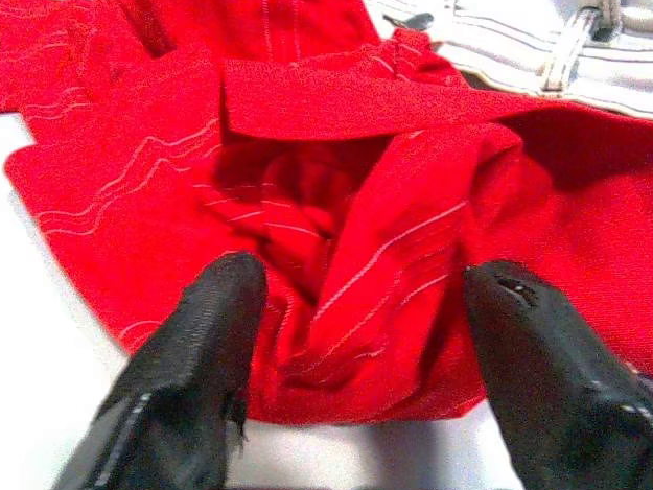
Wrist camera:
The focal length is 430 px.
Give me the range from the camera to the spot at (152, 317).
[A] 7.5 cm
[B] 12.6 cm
B
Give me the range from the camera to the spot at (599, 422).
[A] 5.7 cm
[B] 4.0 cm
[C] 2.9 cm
A
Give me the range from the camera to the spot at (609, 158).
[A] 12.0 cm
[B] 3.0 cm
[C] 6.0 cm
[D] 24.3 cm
A
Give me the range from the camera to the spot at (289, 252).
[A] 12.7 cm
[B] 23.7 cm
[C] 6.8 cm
A
